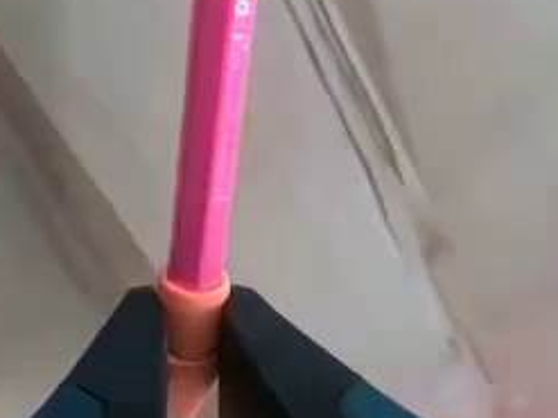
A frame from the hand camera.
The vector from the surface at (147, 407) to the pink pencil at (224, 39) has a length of 4 cm.
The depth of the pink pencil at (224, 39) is 9 cm.
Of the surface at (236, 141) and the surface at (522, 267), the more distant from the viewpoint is the surface at (522, 267).
